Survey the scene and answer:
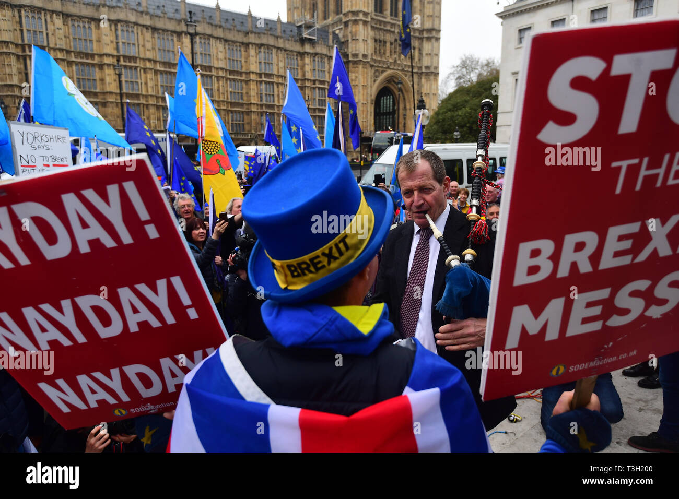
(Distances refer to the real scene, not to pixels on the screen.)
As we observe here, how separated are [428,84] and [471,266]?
203ft

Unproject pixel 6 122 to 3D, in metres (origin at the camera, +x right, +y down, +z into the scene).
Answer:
(-3.98, -1.51, 5.26)

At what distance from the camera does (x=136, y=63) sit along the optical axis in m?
40.2

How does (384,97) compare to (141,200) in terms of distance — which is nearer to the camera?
(141,200)

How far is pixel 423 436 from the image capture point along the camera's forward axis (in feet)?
3.44

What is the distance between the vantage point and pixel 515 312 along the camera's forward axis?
1.23 metres

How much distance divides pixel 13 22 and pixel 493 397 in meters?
47.1

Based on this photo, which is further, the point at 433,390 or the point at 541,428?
the point at 541,428

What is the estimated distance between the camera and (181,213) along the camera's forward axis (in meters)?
4.96

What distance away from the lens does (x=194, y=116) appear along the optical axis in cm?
790

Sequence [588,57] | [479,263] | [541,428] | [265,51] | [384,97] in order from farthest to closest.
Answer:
[384,97], [265,51], [541,428], [479,263], [588,57]

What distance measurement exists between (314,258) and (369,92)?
5643cm

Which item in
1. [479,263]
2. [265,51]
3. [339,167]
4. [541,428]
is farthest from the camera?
[265,51]

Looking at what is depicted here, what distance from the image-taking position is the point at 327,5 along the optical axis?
5631 centimetres

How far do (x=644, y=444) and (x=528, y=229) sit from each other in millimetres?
2757

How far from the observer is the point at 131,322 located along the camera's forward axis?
1447 mm

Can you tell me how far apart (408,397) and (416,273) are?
135 centimetres

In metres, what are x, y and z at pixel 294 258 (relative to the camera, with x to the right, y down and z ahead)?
(-0.12, 0.02, 1.16)

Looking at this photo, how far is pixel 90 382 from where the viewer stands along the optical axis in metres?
1.51

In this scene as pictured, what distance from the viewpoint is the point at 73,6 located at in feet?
121

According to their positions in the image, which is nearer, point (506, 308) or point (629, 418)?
point (506, 308)

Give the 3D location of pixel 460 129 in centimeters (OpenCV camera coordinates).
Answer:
(977, -969, 3547)

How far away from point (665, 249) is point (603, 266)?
20 centimetres
